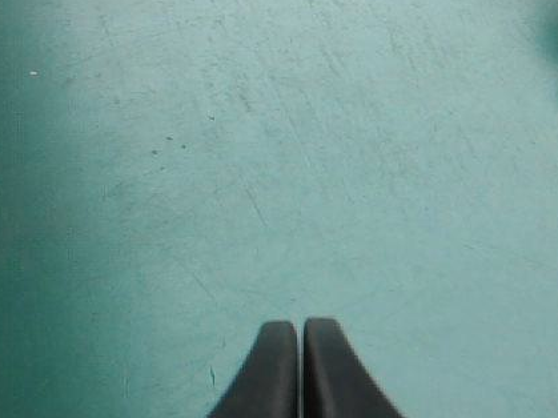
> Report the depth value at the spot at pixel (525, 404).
approx. 0.302 m
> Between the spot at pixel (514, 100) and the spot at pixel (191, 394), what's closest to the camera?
the spot at pixel (191, 394)
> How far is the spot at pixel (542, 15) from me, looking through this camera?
approx. 0.484 m
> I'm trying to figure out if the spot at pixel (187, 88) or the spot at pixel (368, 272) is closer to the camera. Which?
the spot at pixel (368, 272)
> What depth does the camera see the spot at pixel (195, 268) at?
approx. 0.334 m
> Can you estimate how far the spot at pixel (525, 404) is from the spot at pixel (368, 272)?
approx. 0.095 m
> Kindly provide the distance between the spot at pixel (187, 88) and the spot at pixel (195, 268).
approx. 0.133 m
